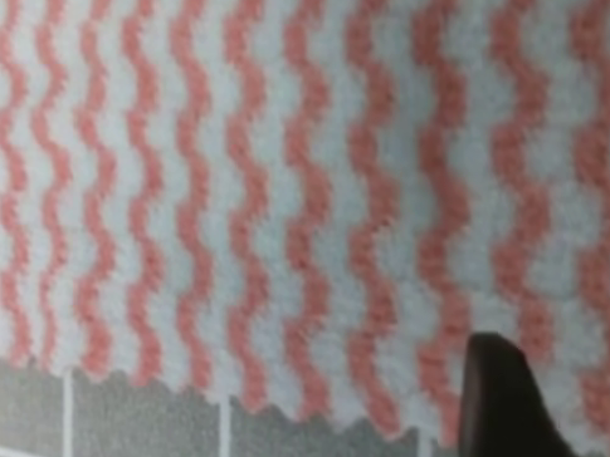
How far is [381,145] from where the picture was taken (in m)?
0.153

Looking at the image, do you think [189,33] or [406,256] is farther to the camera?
[189,33]

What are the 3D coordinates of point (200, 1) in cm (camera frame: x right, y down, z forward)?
(-2.3, -5.1, 17.3)

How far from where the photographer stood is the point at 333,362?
16.1 cm

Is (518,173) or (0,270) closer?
(518,173)

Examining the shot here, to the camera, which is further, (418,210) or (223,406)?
(223,406)

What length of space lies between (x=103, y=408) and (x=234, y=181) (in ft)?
0.232

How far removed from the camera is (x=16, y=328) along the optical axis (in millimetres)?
205

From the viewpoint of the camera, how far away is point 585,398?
138 millimetres

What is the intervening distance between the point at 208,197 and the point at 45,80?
5.8 cm

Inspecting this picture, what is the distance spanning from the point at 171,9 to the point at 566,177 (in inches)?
3.78

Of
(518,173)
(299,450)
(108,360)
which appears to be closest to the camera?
(518,173)

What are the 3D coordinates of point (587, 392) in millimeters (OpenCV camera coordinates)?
(50, 29, 137)

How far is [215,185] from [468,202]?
58 mm

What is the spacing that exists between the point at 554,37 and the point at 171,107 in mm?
86

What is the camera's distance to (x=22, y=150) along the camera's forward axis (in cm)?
20.0

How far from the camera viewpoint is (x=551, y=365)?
140mm

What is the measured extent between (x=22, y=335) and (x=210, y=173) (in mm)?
74

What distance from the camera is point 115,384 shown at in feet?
0.631

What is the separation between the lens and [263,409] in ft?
0.566

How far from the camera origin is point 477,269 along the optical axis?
0.145 m

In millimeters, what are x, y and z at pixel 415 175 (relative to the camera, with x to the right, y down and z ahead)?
(22, -11, 150)

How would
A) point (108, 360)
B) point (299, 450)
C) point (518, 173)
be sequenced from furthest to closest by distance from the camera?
1. point (108, 360)
2. point (299, 450)
3. point (518, 173)
